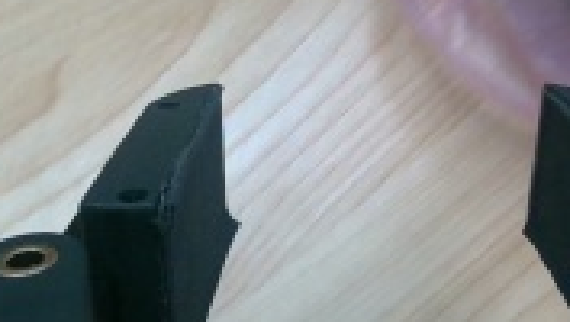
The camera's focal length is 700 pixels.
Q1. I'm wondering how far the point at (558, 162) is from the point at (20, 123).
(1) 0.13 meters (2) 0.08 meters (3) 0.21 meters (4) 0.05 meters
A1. 1

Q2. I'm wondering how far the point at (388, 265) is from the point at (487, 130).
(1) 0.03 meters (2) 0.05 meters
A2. 2

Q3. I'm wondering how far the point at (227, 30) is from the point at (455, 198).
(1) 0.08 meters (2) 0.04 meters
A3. 1

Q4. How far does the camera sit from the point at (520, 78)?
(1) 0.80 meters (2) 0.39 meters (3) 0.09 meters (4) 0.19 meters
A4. 4

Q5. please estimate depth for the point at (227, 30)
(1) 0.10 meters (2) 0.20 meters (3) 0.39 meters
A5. 2

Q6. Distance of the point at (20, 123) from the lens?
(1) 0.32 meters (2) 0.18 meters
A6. 2

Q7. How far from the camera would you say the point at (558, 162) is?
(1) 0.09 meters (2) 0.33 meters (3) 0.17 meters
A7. 1

